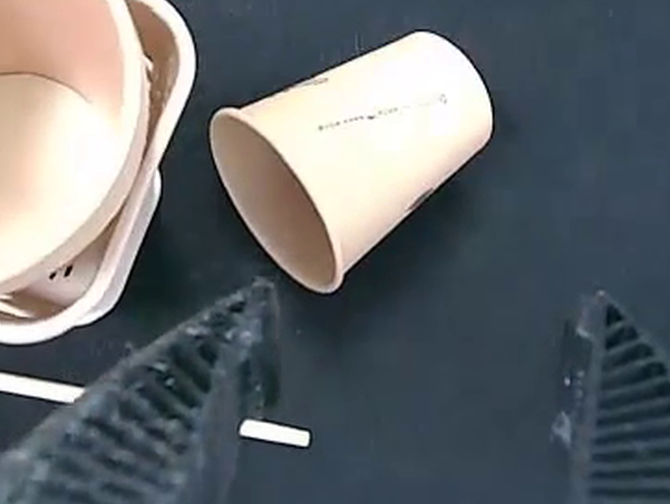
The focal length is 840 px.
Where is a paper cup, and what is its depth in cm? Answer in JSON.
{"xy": [334, 158], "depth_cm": 26.9}
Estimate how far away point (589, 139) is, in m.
0.370
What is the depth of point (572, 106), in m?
0.370
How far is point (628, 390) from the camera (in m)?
0.105
